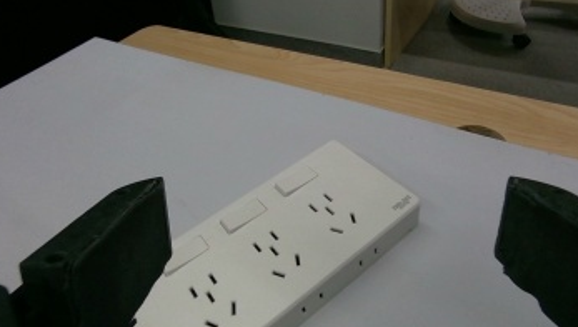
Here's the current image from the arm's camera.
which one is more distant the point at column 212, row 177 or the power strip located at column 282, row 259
point at column 212, row 177
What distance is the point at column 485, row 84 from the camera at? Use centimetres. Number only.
135.0
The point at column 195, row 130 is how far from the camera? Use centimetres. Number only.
35.5
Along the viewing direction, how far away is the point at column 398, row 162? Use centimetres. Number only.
28.5
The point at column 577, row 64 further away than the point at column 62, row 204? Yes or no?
yes
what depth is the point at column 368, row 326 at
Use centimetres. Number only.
20.0
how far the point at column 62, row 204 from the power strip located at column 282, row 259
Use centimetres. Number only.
21.2
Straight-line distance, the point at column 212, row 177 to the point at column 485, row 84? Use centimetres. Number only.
136.0
